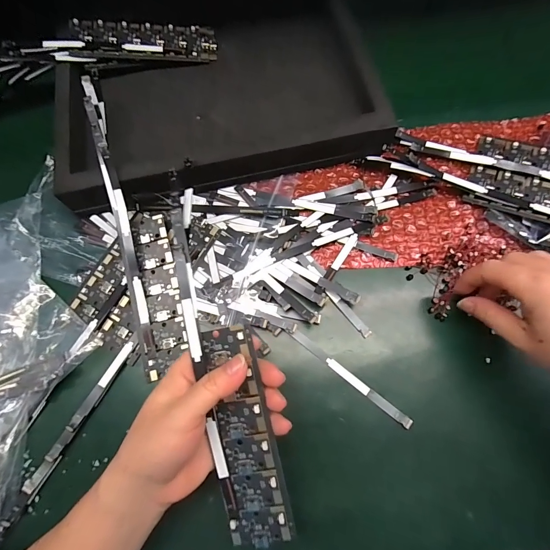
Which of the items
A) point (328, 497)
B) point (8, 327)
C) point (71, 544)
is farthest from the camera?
point (8, 327)

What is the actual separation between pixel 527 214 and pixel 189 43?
1.185 feet

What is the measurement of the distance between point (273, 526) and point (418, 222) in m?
0.25

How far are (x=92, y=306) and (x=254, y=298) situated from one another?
0.14 meters

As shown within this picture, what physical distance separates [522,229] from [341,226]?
0.15 metres

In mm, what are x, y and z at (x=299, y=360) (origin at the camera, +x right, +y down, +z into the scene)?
(19, 66, 250)

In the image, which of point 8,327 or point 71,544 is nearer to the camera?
point 71,544

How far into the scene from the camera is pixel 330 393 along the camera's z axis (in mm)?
243

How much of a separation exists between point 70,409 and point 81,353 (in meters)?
0.05

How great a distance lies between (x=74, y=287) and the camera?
0.27 metres

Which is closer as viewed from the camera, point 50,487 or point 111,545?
point 111,545

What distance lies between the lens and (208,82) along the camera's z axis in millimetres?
332

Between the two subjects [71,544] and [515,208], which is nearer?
[71,544]

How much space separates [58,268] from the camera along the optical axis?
0.907 feet

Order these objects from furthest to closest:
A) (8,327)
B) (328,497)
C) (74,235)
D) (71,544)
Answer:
(74,235) → (8,327) → (328,497) → (71,544)

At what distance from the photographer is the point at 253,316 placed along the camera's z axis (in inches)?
9.96

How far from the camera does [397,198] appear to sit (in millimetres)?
286

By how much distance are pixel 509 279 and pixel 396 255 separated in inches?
3.43

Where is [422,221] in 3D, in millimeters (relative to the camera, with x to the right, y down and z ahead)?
(129, -47, 281)

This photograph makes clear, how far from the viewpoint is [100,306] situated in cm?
26.6

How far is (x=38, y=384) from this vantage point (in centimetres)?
23.7

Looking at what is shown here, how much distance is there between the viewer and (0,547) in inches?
8.68

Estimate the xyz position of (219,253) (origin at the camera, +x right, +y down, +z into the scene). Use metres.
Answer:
(-0.048, -0.018, 0.276)
